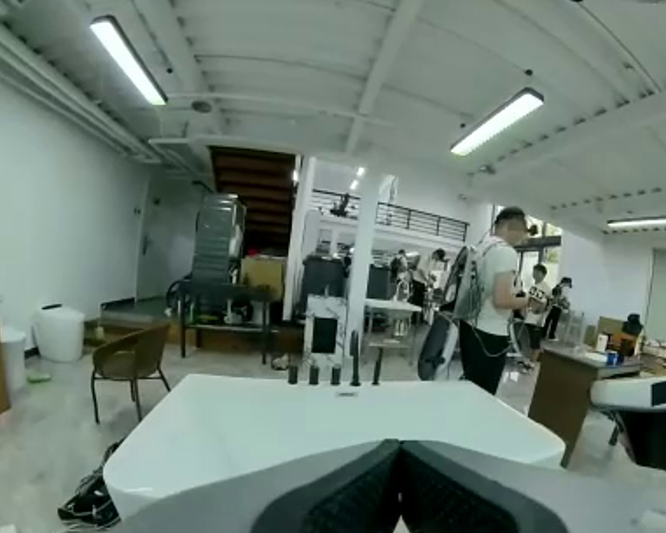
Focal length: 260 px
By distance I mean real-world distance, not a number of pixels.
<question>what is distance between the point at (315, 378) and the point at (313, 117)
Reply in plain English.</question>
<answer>Roughly 2.83 m.</answer>
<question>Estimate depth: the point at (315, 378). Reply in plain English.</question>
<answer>I'd say 1.14 m.</answer>
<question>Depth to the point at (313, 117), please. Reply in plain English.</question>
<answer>That's 2.94 m.</answer>
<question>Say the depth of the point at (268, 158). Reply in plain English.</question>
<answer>The point at (268, 158) sits about 3.81 m away.</answer>
